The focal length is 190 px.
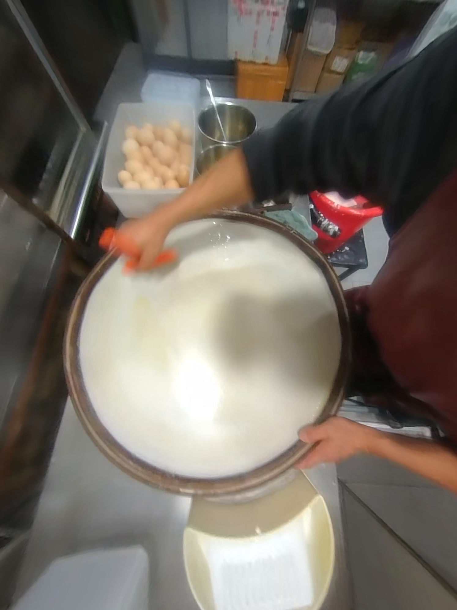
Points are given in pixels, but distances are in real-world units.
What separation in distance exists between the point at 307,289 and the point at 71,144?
1.116 m

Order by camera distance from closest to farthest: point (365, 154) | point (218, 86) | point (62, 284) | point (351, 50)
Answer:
point (365, 154) < point (62, 284) < point (351, 50) < point (218, 86)

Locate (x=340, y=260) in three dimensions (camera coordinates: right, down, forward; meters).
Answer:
(0.589, -0.233, 1.011)

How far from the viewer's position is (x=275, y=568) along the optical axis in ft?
1.056

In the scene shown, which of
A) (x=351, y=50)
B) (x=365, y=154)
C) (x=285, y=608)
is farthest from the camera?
(x=351, y=50)

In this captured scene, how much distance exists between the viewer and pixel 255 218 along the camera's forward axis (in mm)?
516

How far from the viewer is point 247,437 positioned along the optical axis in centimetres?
39.0

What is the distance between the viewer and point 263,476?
35.0cm

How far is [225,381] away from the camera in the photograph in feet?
1.493

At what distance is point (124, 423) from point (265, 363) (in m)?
0.325

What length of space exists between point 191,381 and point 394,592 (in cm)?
75.1

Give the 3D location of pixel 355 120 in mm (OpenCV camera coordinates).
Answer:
(134, -194, 202)

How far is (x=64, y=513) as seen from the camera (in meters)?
0.355

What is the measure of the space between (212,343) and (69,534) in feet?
1.382

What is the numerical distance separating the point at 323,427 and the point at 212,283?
38.1 centimetres

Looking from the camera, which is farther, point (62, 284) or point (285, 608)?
point (62, 284)

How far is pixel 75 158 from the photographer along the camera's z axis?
802 mm

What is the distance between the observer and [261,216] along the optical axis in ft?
1.701

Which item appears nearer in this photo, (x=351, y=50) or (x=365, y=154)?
(x=365, y=154)

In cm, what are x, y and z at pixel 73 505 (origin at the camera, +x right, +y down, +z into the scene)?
(-29.6, 38.1, 36.6)

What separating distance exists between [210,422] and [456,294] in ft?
1.784

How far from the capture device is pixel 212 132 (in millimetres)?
643

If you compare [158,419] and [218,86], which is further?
[218,86]
